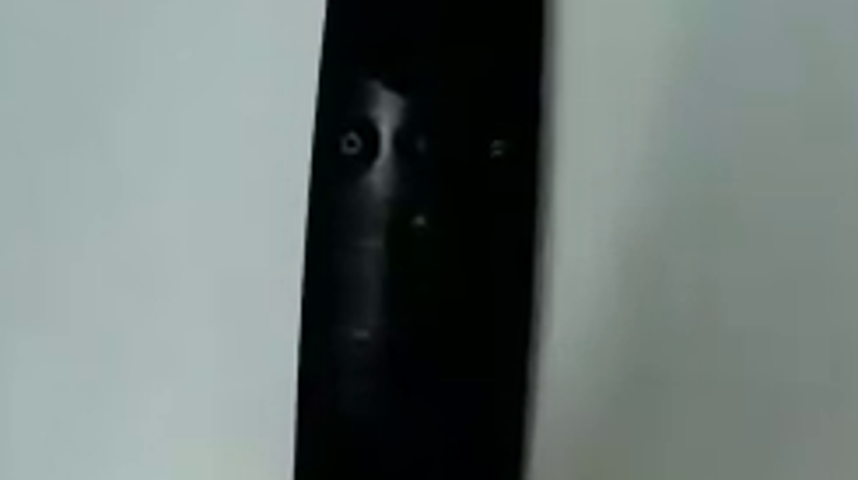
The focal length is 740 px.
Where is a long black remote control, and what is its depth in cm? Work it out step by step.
Location: (432, 50)
Endpoints: (308, 218), (532, 228)
Size in pixels = √((532 − 308)² + (228 − 218)²) = 224 px
Actual size ≈ 3.5 cm
Depth = focal length × actual size ÷ size in pixels = 740 × 3.5 ÷ 224 = 11.6 cm
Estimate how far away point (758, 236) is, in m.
0.125
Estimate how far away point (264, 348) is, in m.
0.127
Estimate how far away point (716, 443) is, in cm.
12.1
